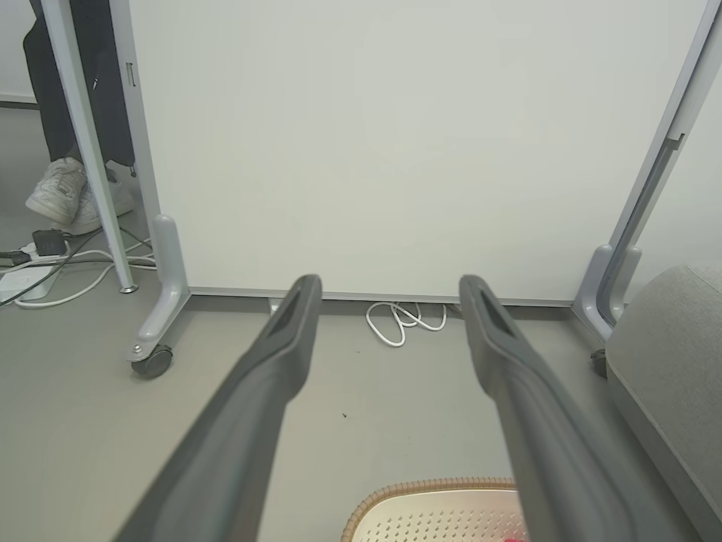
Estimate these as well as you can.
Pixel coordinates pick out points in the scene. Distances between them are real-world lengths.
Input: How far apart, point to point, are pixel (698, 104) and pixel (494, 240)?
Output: 47.4 cm.
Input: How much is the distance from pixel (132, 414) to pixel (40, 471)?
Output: 13.1 cm.
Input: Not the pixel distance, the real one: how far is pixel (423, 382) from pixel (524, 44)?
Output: 64.9 cm.
